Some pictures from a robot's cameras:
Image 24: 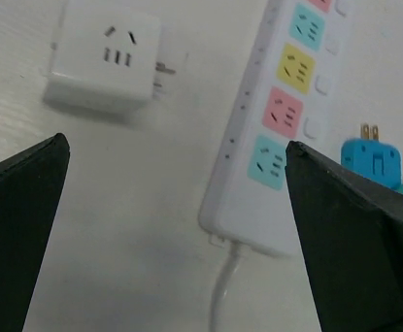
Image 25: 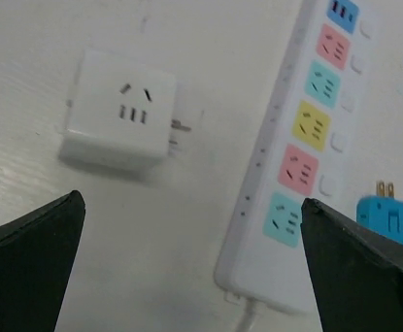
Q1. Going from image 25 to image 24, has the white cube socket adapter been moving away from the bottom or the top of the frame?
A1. the bottom

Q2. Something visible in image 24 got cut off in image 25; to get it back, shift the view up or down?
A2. down

